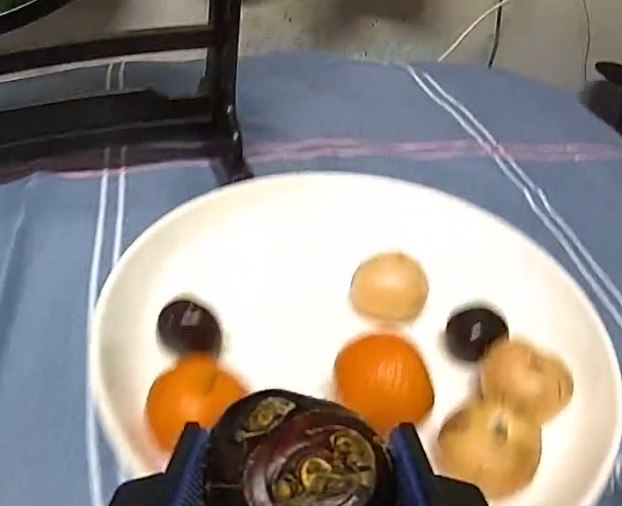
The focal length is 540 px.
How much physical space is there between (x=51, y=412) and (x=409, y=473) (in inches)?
7.36

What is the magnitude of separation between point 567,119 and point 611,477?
413 millimetres

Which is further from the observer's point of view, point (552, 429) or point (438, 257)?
point (438, 257)

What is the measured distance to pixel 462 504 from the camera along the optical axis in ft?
0.280

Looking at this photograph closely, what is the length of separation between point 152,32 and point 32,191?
13.9 cm

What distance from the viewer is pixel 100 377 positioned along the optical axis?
0.202 meters

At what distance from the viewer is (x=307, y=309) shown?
0.933 feet

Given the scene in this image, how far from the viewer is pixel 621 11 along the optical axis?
1098 mm

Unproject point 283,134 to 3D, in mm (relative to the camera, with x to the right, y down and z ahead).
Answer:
(-22, -96, 431)

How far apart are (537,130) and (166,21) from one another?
72.7 cm

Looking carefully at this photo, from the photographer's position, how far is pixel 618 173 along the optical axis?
441 mm

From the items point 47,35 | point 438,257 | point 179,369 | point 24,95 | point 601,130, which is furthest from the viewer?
point 47,35

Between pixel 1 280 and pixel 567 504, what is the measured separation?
0.310 metres

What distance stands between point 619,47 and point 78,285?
1381 millimetres

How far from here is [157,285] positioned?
0.267 m

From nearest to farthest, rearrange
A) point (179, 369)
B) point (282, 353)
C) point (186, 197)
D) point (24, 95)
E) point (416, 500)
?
point (416, 500)
point (179, 369)
point (282, 353)
point (186, 197)
point (24, 95)

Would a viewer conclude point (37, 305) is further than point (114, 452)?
Yes

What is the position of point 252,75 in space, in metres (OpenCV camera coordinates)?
(-0.058, -0.178, 0.518)

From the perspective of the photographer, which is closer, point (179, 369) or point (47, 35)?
point (179, 369)

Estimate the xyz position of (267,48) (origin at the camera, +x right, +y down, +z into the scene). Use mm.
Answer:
(-82, -403, 1013)

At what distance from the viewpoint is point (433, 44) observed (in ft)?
3.510

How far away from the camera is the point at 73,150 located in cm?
35.8

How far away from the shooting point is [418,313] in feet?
0.928
